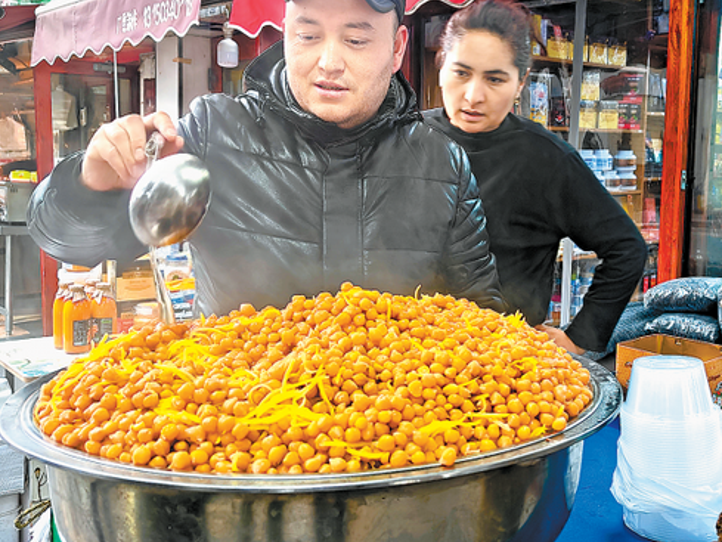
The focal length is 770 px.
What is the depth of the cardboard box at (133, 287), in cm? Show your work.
Edge pixels: (115, 290), (155, 290)
Actual span: about 26.1 cm
Apparent span = 155 - 115 = 40 px
Depth = focal length * actual span / apparent span = 770 * 26.1 / 40 = 502.4 cm
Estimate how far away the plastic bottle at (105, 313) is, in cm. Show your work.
Edge pixels: (101, 282), (101, 339)
Actual span: about 32.0 cm
Apparent span = 339 - 282 = 57 px
Depth = focal length * actual span / apparent span = 770 * 32.0 / 57 = 432.3 cm
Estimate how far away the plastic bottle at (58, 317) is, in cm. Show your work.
Edge pixels: (61, 286), (57, 349)
Actual span: about 33.9 cm
Apparent span = sqrt((61 - 57)^2 + (349 - 286)^2) = 63 px
Depth = focal length * actual span / apparent span = 770 * 33.9 / 63 = 414.3 cm
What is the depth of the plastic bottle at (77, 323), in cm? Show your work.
Edge pixels: (76, 284), (77, 354)
Actual span: about 37.5 cm
Apparent span = sqrt((77 - 76)^2 + (354 - 284)^2) = 70 px
Depth = focal length * actual span / apparent span = 770 * 37.5 / 70 = 412.5 cm
